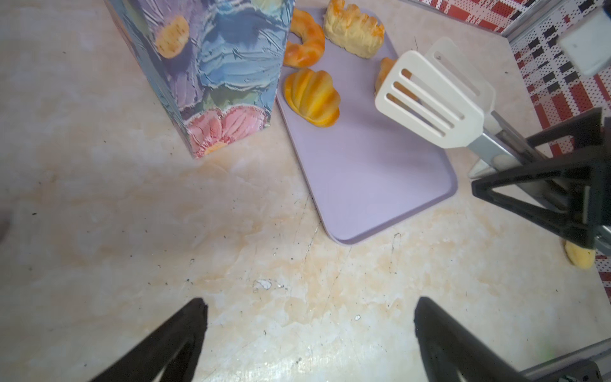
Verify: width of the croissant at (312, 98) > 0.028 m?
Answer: Yes
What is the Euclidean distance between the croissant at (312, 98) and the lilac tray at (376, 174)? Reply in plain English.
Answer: approx 0.145 m
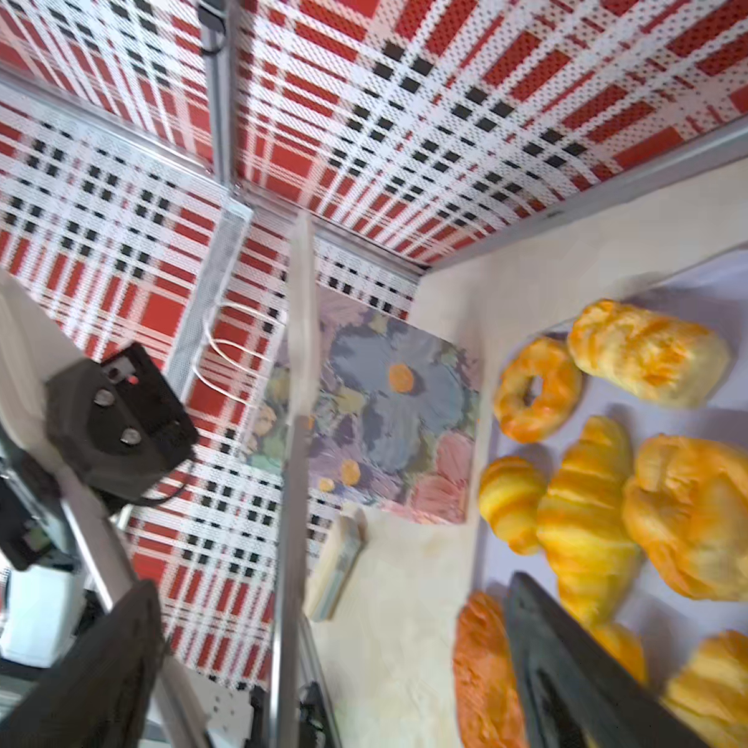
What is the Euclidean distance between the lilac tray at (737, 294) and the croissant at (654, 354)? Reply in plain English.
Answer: approx 0.070 m
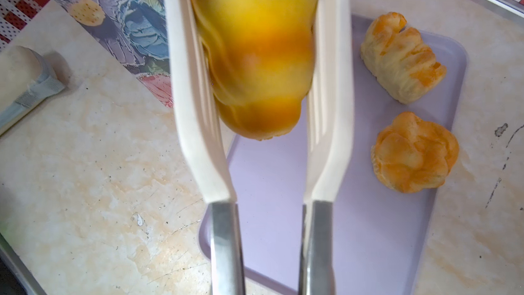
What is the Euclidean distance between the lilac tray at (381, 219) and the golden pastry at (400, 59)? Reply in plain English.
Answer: approx 0.187 m
